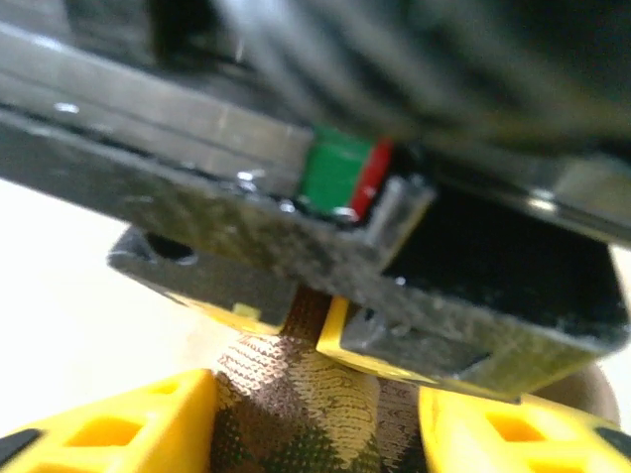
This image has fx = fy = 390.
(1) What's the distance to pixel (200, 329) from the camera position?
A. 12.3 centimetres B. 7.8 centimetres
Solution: A
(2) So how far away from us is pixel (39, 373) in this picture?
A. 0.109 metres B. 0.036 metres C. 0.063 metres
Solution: A
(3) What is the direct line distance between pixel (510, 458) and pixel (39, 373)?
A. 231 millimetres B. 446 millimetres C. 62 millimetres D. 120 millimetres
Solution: D
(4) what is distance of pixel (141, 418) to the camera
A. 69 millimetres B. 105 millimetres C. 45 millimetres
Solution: A
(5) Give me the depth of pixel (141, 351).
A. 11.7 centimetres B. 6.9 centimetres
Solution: A
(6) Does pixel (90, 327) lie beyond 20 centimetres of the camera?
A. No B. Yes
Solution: A
